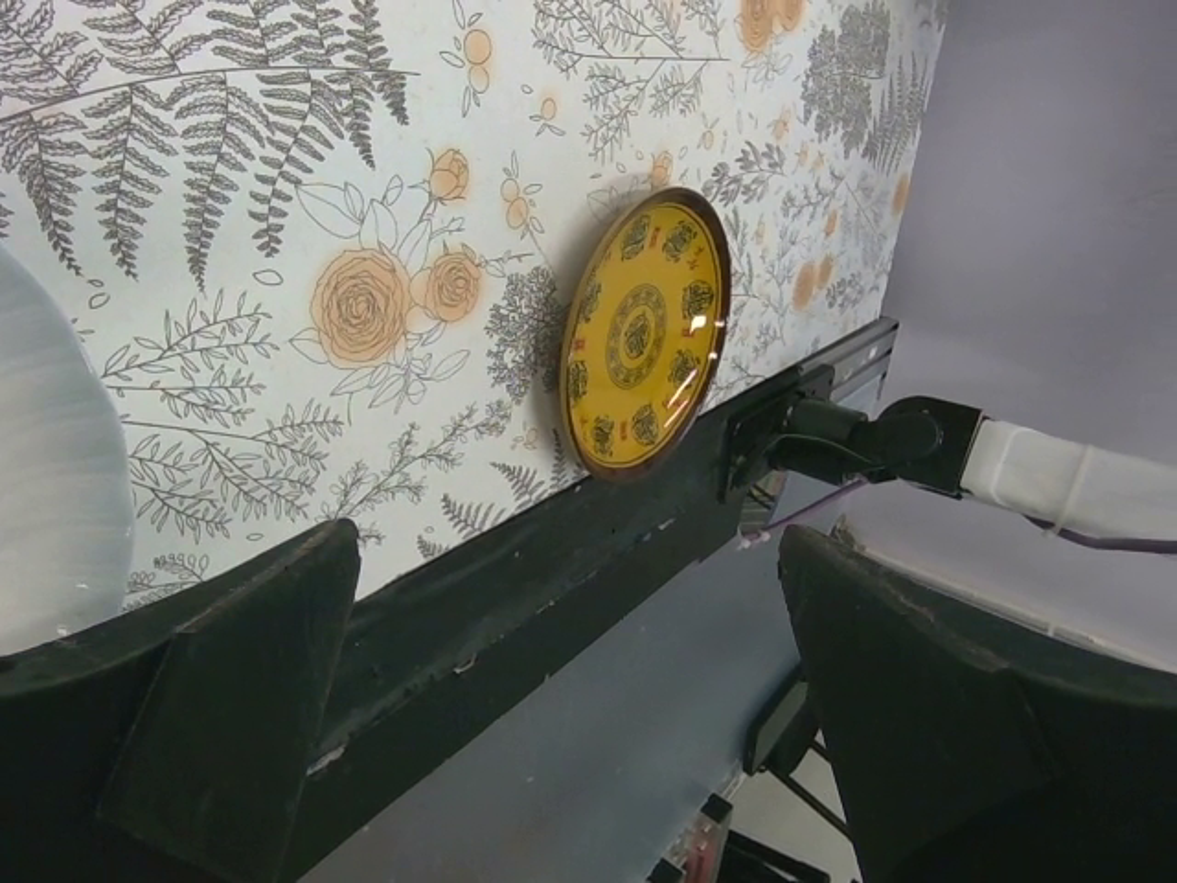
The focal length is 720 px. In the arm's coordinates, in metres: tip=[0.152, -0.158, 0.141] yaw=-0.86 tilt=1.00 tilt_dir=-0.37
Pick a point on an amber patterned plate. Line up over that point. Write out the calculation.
Amber patterned plate: pixel (648, 321)
Where the gripper would land: (236, 395)
Gap right in the image ≈ 0.221 m
Gap up in the image ≈ -0.029 m, after correcting for the viewing angle (in raw pixels, the point is above the landing spot)
Image right, in the arm's axes = (cos(yaw), sin(yaw)) = (cos(-0.86), sin(-0.86)) = (0.652, -0.758)
Image up, in the arm's axes = (-sin(yaw), cos(yaw)) = (0.758, 0.652)
Move = gap right × image right + gap up × image up = 0.221 × (0.652, -0.758) + (-0.029) × (0.758, 0.652) = (0.122, -0.186) m
Goal = tip + move = (0.152, -0.158) + (0.122, -0.186) = (0.274, -0.344) m
Length of the move = √(0.122² + (-0.186)²) = 0.222 m
Lined up to begin with (within 0.02 m)? 0.222 ≥ 0.02, so no
